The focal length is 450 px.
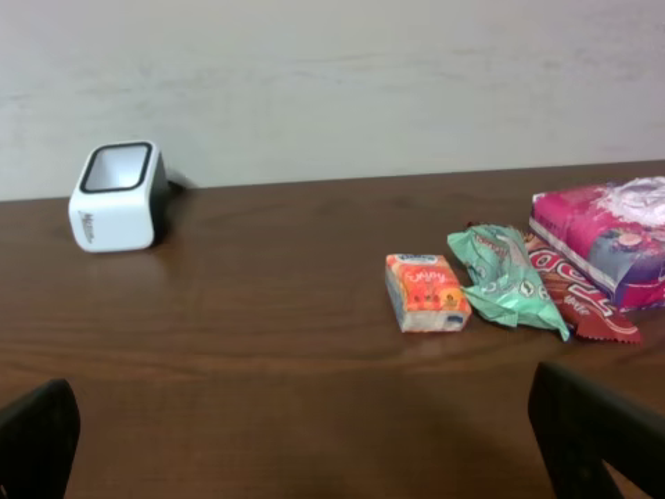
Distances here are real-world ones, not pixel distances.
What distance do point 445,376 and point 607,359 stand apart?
11.5cm

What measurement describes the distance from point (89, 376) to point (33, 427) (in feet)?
0.956

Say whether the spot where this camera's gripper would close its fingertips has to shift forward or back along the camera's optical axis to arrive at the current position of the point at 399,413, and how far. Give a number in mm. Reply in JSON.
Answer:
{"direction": "forward", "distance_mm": 200}

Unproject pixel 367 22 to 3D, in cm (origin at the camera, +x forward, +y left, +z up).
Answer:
(51.7, -3.9, 25.9)

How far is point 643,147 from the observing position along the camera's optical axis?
61.9 centimetres

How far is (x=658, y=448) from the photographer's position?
69mm

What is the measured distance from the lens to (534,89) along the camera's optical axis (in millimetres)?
569

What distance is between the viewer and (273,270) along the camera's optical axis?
17.23 inches

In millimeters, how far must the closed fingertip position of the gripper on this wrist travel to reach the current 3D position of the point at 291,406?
218

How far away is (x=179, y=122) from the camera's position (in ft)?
1.854

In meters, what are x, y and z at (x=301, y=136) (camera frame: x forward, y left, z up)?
(0.584, 0.042, 0.147)

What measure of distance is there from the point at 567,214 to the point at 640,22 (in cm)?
30.1

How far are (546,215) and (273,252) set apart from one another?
0.260 metres

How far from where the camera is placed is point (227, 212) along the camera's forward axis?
21.63 inches

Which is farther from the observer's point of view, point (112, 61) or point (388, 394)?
point (112, 61)

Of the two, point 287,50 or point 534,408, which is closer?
point 534,408

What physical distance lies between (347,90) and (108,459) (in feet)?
1.519

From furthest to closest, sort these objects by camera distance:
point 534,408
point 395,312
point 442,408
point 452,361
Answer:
point 395,312
point 452,361
point 442,408
point 534,408

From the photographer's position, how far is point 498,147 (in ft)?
1.991

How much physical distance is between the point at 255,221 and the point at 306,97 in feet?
0.553

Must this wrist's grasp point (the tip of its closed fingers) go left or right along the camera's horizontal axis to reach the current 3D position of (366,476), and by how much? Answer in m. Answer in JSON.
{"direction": "right", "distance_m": 0.028}

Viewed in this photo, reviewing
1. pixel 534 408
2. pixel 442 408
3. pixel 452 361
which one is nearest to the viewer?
pixel 534 408

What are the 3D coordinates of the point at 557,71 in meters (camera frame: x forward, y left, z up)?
(0.560, -0.268, 0.214)

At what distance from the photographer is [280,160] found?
599mm

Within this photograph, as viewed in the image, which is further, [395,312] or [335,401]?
[395,312]

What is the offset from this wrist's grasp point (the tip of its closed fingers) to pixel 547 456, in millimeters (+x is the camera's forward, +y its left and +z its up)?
(0, -52, -8)

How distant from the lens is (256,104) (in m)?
0.559
